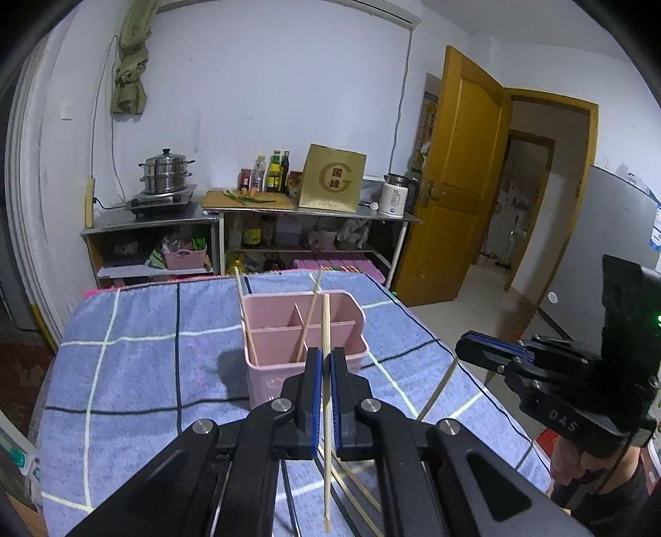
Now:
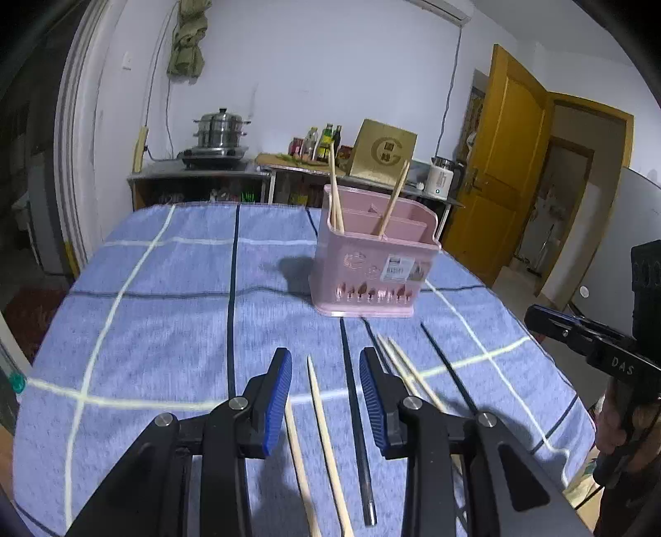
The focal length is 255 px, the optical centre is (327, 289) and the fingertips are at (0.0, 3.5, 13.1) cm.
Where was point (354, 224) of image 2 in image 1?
[273, 347]
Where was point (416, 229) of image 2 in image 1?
[342, 331]
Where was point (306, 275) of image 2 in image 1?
[244, 373]
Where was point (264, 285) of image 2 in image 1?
[205, 397]
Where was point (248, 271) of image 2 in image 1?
[190, 376]
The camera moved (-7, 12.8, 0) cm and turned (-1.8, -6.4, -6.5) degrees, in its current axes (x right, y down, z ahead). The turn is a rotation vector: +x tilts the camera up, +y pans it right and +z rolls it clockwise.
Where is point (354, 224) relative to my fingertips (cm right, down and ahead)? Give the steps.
Match in image 1: (273, 347)
Lens distortion: small
With the camera's turn undone = (273, 347) rotated by (1.8, 6.4, 6.5) degrees = (297, 333)
Disparity in y = 333 - 224 = 109 px
Pixels from centre = 333 - 289 = 44 px
Depth = (focal length * move down - pixels from centre * move ahead) / disparity = (255 * 12.8 - 44 * 0) / 109 = (3264 - 0) / 109 = 3264 / 109 = 29.9 cm
Right of the camera ~ 3.3 cm
Down from the camera ~ -7.8 cm
Offset = (right, down, depth) - fingertips = (3.3, -7.8, 29.9) - (0.0, 3.5, 13.1) = (3.3, -11.3, 16.8) cm
Between the fingers? no
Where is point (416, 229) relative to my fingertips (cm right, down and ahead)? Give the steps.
Match in image 1: (342, 331)
Lens distortion: small
With the camera's turn undone = (342, 331) rotated by (1.8, 6.4, 6.5) degrees = (366, 326)
Disparity in y = 326 - 229 = 97 px
Pixels from centre = 326 - 289 = 37 px
Depth = (focal length * move down - pixels from centre * move ahead) / disparity = (255 * 12.8 - 37 * 0) / 97 = (3264 - 0) / 97 = 3264 / 97 = 33.6 cm
Right of the camera ~ 12.5 cm
Down from the camera ~ -8.4 cm
Offset = (right, down, depth) - fingertips = (12.5, -8.4, 33.6) - (0.0, 3.5, 13.1) = (12.5, -11.9, 20.5) cm
Between the fingers? no
